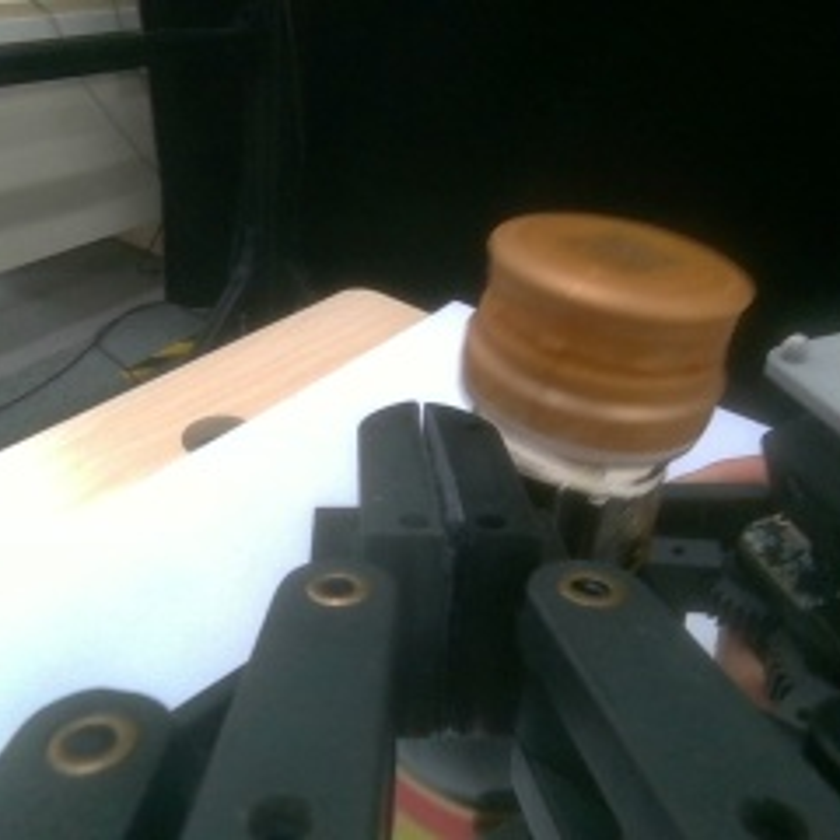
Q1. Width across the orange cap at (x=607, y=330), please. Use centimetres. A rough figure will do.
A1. 4 cm

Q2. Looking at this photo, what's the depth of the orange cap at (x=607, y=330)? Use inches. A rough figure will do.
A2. 4 in

